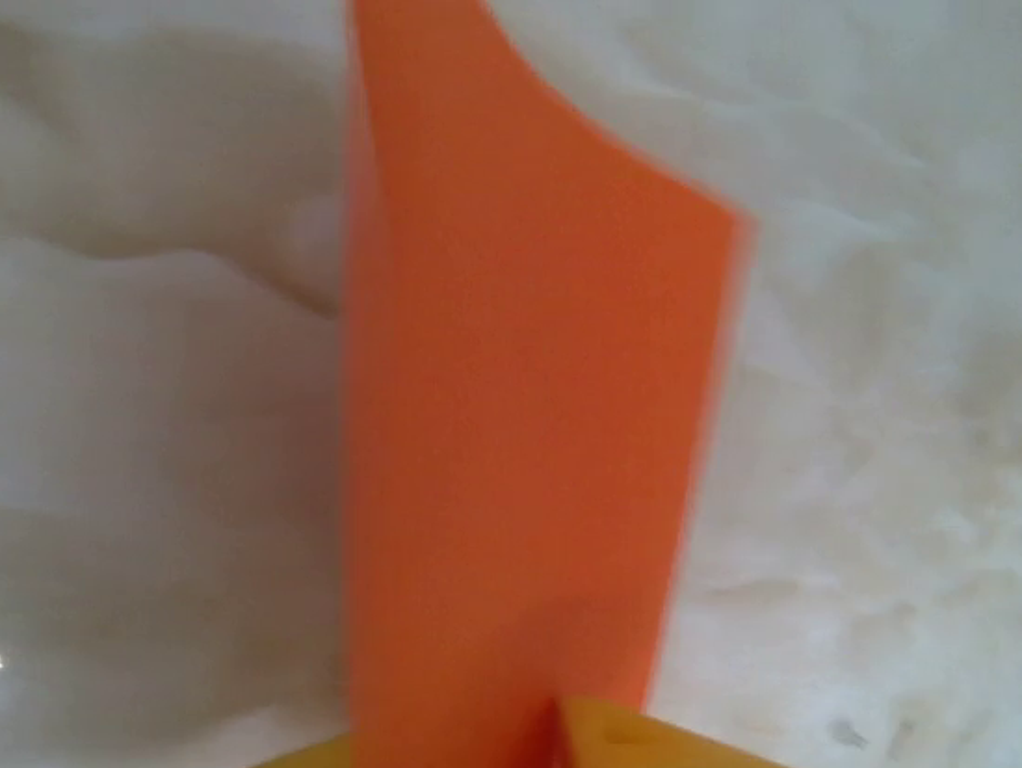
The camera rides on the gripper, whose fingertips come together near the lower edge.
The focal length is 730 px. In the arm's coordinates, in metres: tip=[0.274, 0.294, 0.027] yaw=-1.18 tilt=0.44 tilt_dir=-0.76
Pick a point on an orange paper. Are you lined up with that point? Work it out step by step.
Orange paper: at (513, 428)
Going straight down, the gripper lands at: (518, 730)
Offset right in the picture ≈ 0.006 m
Offset up in the picture ≈ 0.035 m
Picture right, in the arm's axes = (cos(yaw), sin(yaw)) = (cos(-1.18), sin(-1.18)) = (0.381, -0.925)
Picture up, in the arm's axes = (-sin(yaw), cos(yaw)) = (0.925, 0.381)
Move = offset right · picture right + offset up · picture up = 0.006 · (0.381, -0.925) + 0.035 · (0.925, 0.381) = (0.035, 0.008) m
Target = tip + move = (0.274, 0.294) + (0.035, 0.008) = (0.309, 0.302) m
Distance to move = √(0.035² + 0.008²) = 0.036 m
Lined up (within 0.02 m)? 0.036 ≥ 0.02, so no
